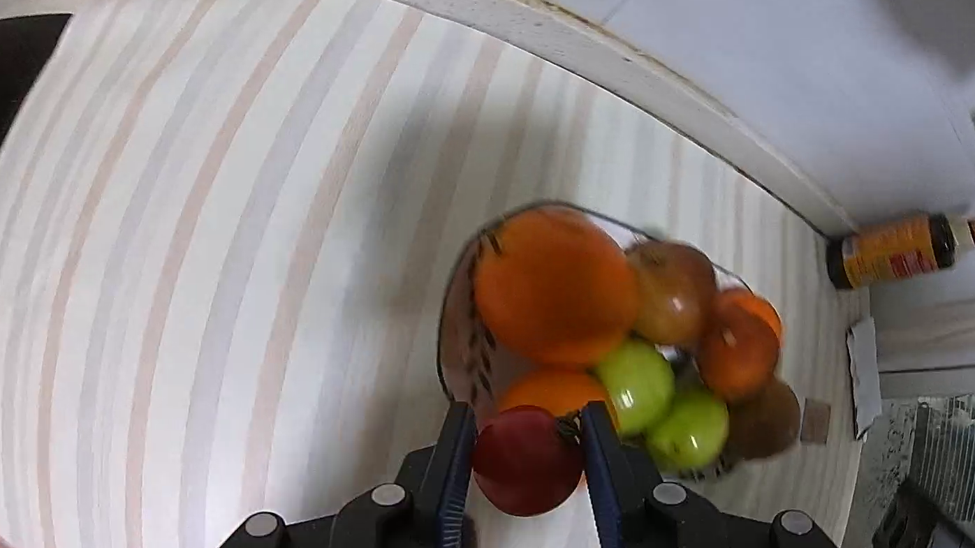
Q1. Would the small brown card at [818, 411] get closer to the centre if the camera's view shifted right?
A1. yes

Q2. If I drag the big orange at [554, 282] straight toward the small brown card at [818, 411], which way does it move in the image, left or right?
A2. right

